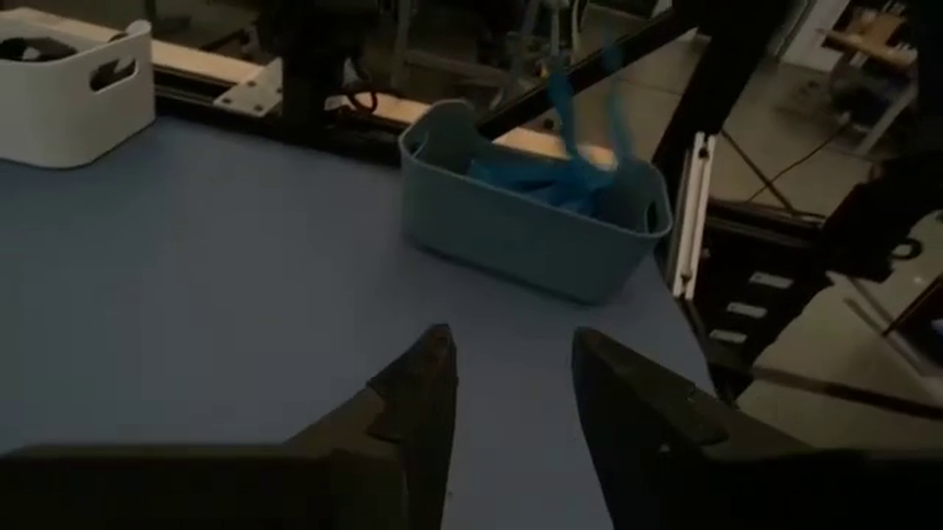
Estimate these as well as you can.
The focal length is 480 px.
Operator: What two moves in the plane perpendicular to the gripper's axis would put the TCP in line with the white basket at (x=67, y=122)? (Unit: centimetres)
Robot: It's 30.7 cm left and 3.9 cm up in the gripper's frame.
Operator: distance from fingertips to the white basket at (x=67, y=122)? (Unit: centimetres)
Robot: I'd put it at 40.4 cm.
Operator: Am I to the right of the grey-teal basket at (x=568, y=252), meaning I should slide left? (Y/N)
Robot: N
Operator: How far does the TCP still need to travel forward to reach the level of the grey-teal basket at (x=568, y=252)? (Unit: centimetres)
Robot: Roughly 22.7 cm.
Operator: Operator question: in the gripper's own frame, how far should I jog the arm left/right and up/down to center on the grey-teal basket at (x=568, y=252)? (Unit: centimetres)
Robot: You'd move 5.5 cm right and 4.9 cm down.
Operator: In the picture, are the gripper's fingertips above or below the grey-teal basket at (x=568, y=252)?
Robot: In the picture, the gripper's fingertips are below the grey-teal basket at (x=568, y=252).
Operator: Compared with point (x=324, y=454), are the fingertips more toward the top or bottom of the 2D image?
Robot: The fingertips are closer to the top edge than point (x=324, y=454).
